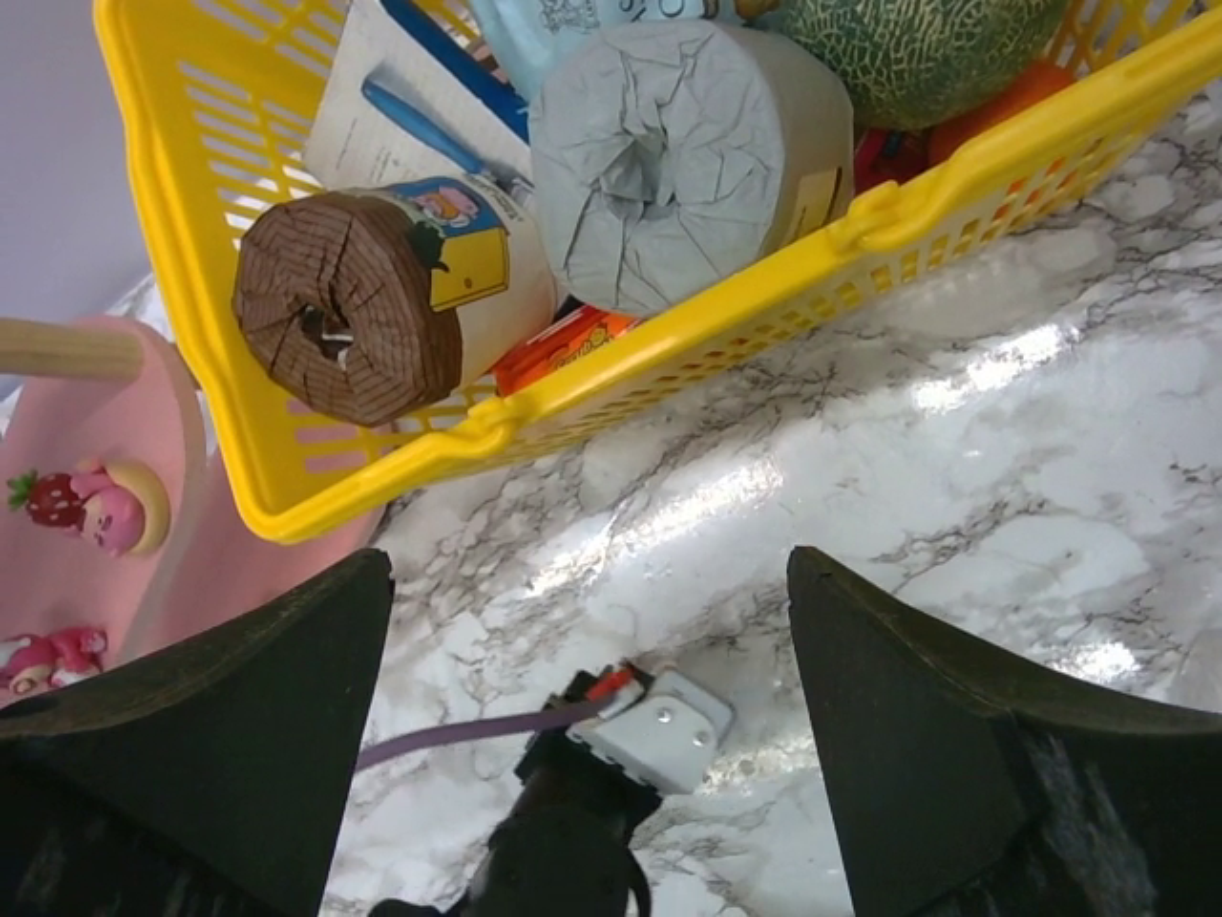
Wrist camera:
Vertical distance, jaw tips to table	13.8 inches.
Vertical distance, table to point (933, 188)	9.4 inches.
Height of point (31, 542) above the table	7.7 inches.
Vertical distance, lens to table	19.0 inches.
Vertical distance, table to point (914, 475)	0.0 inches.
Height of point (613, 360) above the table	9.2 inches.
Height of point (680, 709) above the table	6.3 inches.
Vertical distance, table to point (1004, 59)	5.1 inches.
